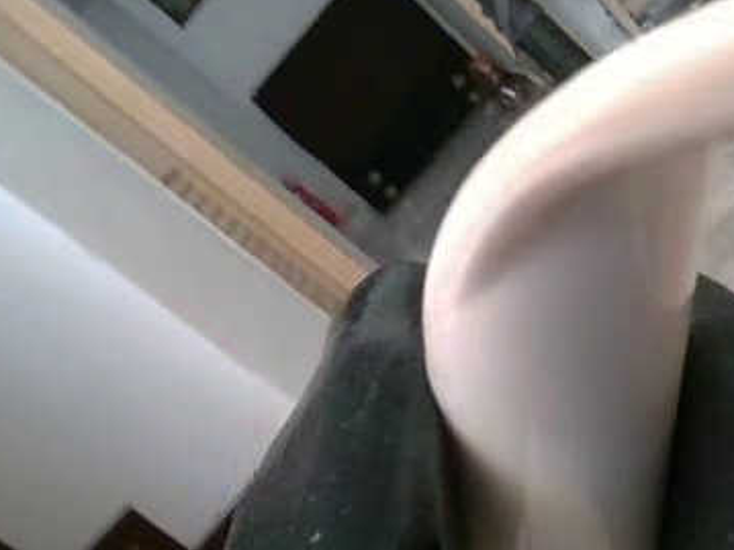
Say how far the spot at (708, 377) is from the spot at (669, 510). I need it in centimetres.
about 1.4 centimetres
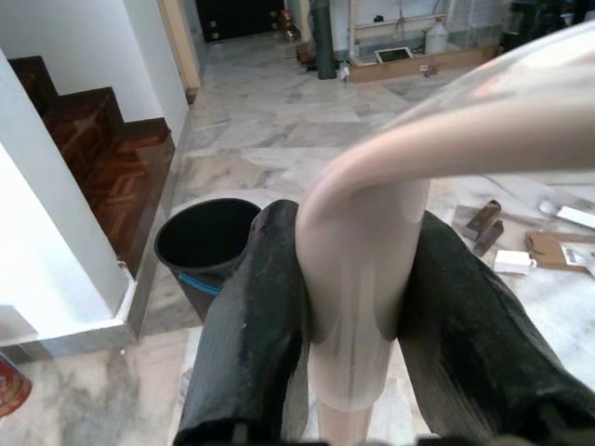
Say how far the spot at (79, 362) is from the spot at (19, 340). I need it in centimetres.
about 16.2 centimetres
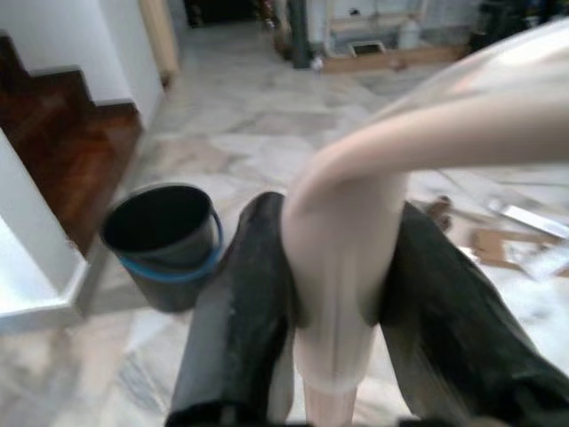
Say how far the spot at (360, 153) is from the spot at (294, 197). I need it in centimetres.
about 1.4 centimetres
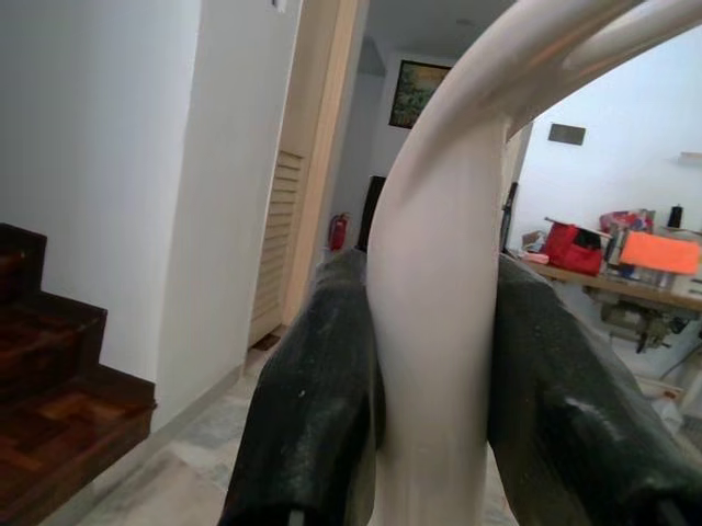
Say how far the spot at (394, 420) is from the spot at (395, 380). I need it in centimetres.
about 0.8 centimetres
